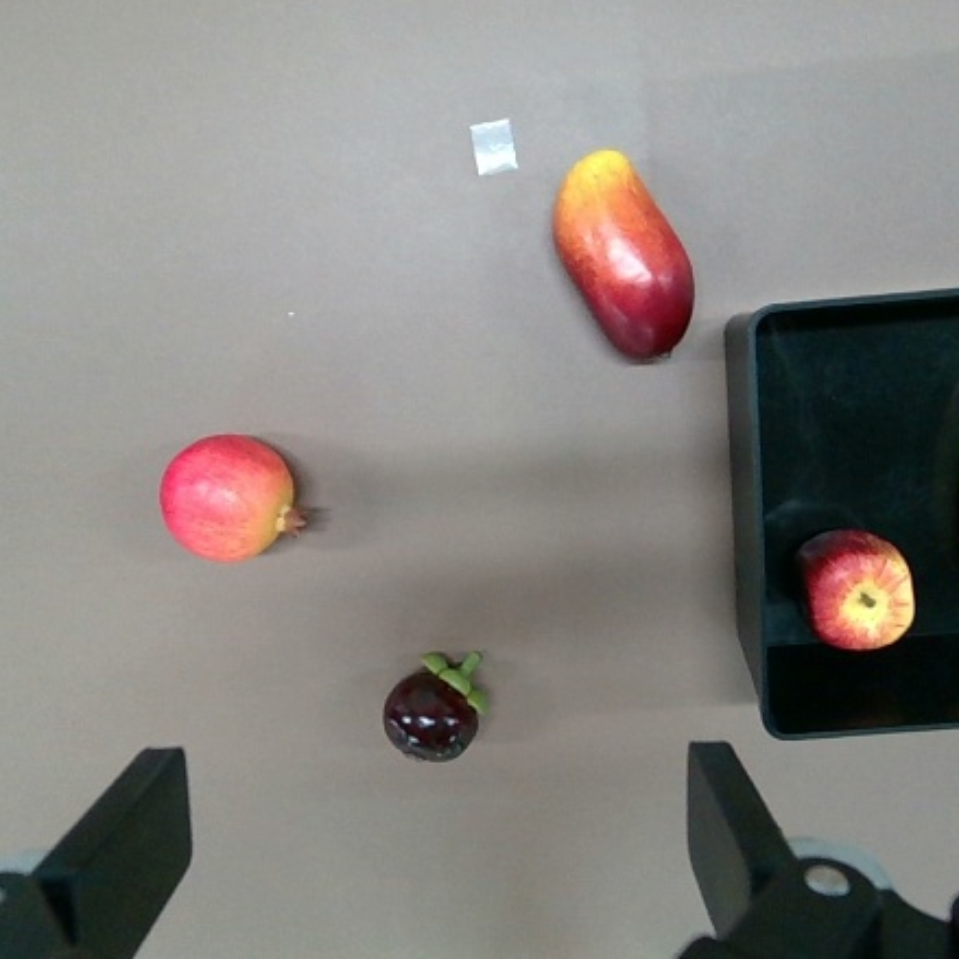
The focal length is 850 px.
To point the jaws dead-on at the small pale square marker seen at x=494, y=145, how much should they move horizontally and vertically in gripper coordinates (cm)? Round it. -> Move the gripper 1cm to the right and 21cm up.
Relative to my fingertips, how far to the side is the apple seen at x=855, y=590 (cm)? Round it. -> I'd say 22cm to the right.
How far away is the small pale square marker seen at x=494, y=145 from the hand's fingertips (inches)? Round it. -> 17in, roughly.
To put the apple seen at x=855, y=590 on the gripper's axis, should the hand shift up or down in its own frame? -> For pointing at the apple seen at x=855, y=590, the required vertical shift in the gripper's own frame is down.
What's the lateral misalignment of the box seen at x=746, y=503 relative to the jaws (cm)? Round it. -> 15cm to the right, more or less.
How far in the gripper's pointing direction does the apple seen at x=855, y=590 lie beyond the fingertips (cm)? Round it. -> Something like 32cm.
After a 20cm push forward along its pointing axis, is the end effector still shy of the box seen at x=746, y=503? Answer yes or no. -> Yes
